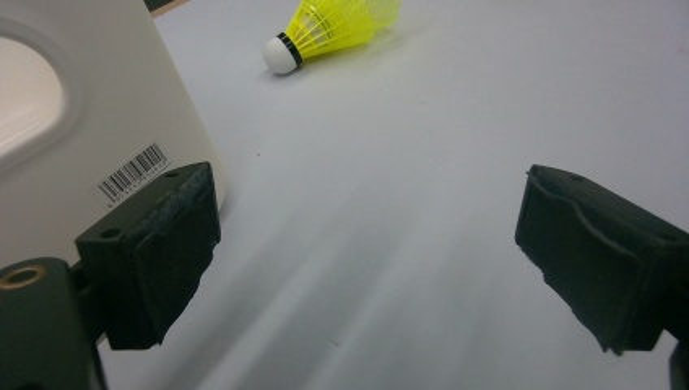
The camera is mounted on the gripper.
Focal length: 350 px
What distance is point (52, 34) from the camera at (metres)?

0.097 m

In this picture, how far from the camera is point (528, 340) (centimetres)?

12.5 cm

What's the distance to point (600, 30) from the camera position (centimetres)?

25.8 cm

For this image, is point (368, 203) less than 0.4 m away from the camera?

Yes

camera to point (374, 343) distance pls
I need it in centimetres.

13.2 cm

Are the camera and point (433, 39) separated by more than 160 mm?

Yes

